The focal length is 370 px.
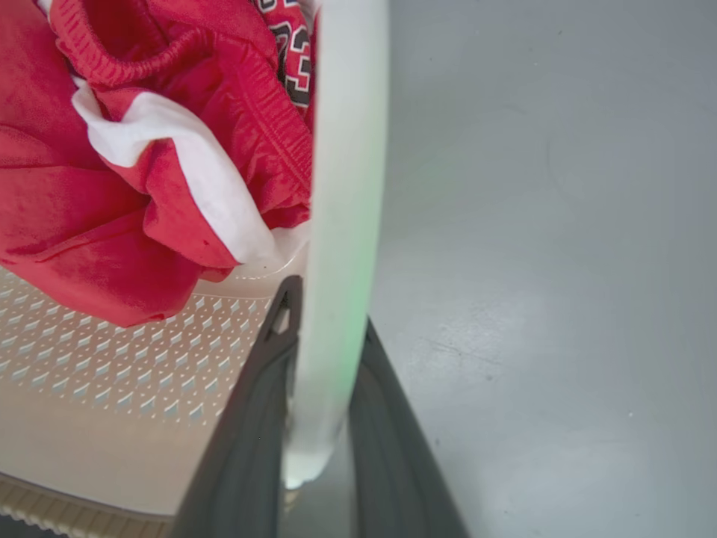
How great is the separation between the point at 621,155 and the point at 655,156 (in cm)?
1.7

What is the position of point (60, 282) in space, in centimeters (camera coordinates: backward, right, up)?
(-14.6, -13.1, -0.6)

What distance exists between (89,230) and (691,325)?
13.66 inches

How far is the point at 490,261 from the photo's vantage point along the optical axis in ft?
0.814

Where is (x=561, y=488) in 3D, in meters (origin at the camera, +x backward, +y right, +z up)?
(-0.302, 0.156, -0.170)

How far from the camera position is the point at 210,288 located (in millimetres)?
219

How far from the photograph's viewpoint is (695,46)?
19.8cm

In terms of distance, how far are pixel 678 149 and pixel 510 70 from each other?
10.2 cm

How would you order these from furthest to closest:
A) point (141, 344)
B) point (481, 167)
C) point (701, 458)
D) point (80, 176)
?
point (701, 458) → point (481, 167) → point (141, 344) → point (80, 176)

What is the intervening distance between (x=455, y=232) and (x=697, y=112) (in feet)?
0.452

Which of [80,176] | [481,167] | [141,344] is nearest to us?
[80,176]

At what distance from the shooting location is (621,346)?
0.845 ft

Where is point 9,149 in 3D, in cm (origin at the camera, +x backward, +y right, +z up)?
(-13.6, -14.9, 5.2)

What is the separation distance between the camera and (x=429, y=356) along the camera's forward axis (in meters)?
0.277

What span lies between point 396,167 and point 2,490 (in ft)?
0.800

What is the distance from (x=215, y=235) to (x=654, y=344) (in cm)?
27.8

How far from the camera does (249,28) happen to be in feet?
0.538

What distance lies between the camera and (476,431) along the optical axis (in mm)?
295

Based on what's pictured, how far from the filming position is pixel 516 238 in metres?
0.242

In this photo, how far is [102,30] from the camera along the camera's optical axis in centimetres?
14.0

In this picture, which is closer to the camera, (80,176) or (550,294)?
(80,176)

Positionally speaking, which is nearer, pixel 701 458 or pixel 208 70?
pixel 208 70

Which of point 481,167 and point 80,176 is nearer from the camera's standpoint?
point 80,176
